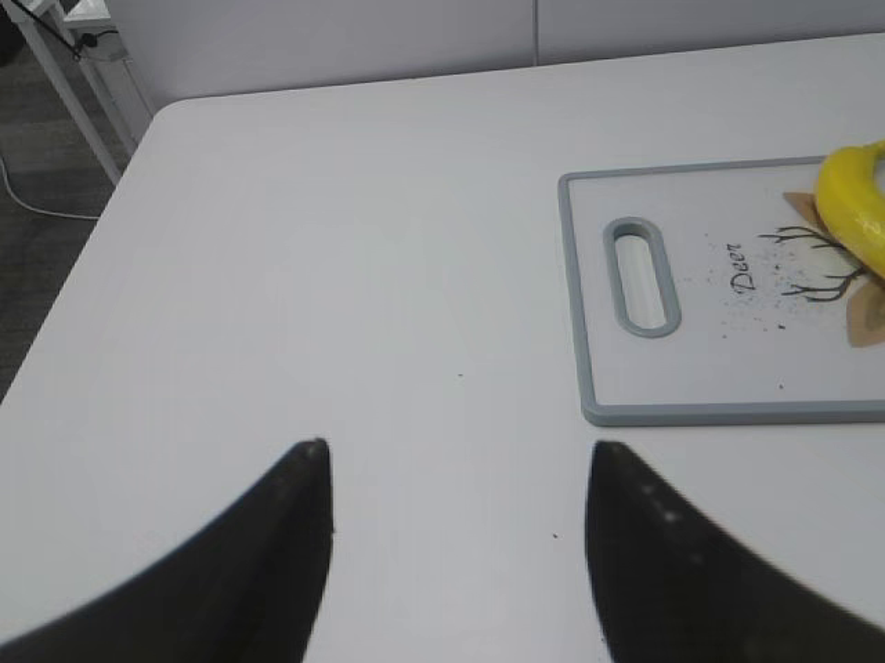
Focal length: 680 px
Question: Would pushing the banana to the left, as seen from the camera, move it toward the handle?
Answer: Yes

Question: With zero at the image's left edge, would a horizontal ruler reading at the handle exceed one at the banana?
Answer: No

